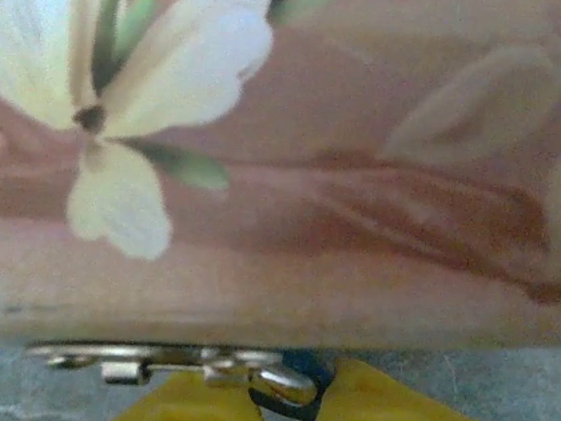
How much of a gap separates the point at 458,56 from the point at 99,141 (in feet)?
0.122

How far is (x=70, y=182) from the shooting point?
0.054m

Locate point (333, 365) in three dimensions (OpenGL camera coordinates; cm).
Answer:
(0.9, -2.6, -8.8)

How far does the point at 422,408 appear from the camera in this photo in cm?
7.3

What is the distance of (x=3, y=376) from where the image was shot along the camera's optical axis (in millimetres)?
135

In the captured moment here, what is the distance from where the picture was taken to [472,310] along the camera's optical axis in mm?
51

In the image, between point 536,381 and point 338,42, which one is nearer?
point 338,42

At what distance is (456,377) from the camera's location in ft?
0.368

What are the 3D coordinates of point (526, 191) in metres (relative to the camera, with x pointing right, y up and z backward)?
(0.024, 0.002, -0.050)

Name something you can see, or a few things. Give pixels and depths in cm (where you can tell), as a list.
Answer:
- pink flower-printed rectangular tin (307,155): 5.2 cm
- tiny blue-bodied padlock (297,374)

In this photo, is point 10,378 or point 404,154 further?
point 10,378

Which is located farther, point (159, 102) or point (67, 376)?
point (67, 376)

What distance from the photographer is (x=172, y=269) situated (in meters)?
0.054

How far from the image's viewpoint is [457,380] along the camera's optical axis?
0.112 metres

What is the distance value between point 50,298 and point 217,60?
3.0 centimetres

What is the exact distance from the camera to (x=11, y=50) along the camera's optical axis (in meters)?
0.054

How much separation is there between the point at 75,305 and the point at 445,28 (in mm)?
47
